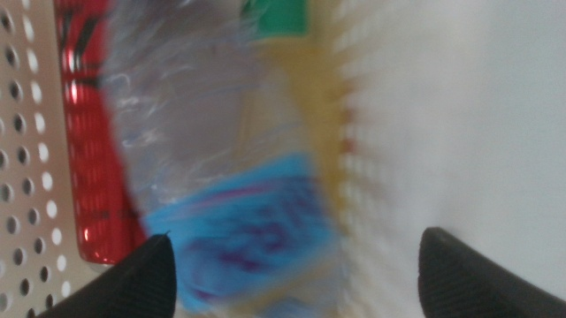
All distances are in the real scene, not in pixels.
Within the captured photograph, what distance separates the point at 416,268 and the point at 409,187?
0.183 feet

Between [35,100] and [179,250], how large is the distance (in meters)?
0.121

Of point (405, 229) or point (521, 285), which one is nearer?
point (521, 285)

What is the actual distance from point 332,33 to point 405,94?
62 millimetres

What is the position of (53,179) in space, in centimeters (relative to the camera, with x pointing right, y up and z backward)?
(-13.3, -1.2, -23.4)

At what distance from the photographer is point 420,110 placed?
0.264 m

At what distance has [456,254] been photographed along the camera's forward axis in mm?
97

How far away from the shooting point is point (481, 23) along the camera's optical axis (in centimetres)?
26.0

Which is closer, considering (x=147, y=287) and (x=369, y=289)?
(x=147, y=287)

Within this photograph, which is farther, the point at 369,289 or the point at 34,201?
the point at 369,289

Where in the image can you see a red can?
[85, 132]

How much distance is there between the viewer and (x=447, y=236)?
11.0cm

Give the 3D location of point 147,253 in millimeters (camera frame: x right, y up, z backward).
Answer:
(-34, -24, -102)

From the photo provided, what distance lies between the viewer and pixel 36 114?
0.227 metres

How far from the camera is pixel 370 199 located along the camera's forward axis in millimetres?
268

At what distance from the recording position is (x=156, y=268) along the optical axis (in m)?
0.103

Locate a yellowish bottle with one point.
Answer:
(314,105)

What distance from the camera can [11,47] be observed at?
0.705 ft

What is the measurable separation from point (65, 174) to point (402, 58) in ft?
0.723
